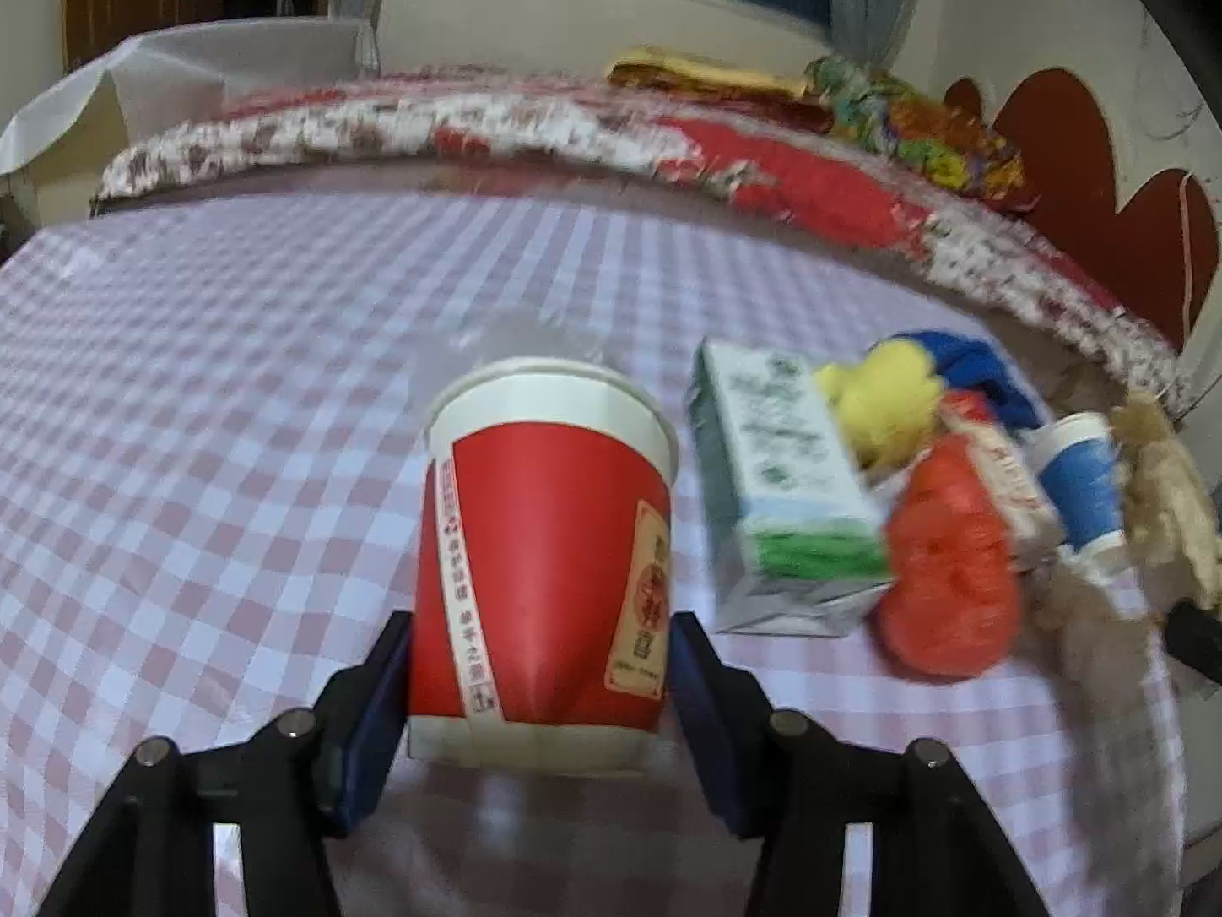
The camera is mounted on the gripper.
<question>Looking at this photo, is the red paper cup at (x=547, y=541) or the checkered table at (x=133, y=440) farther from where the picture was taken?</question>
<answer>The checkered table is further.</answer>
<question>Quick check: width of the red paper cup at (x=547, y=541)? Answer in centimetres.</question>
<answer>Somewhere near 5.5 centimetres.</answer>
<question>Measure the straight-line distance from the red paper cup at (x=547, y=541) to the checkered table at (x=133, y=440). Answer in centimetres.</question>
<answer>About 24.1 centimetres, straight-line.</answer>
